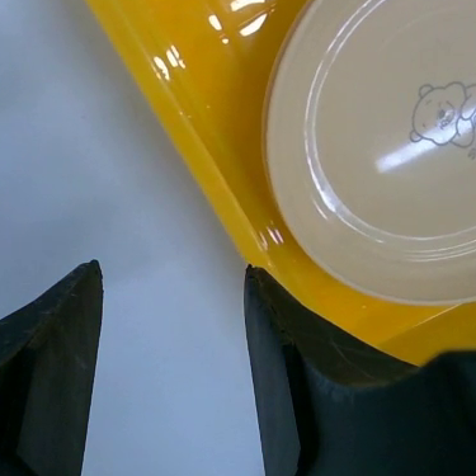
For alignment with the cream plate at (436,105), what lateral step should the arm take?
129 mm right.
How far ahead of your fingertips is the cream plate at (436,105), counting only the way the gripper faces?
123 mm.
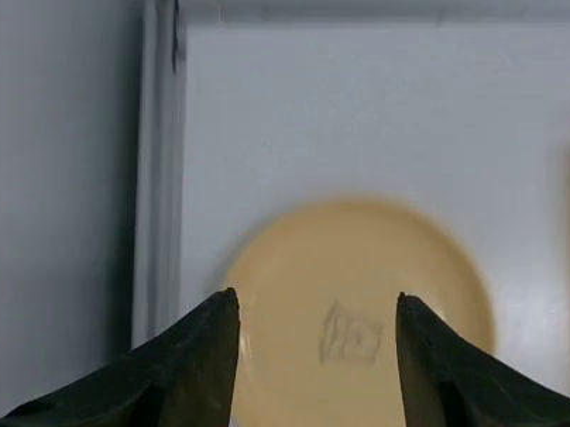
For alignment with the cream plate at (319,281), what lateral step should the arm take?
12 mm left.
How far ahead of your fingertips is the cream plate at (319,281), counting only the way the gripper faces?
169 mm.
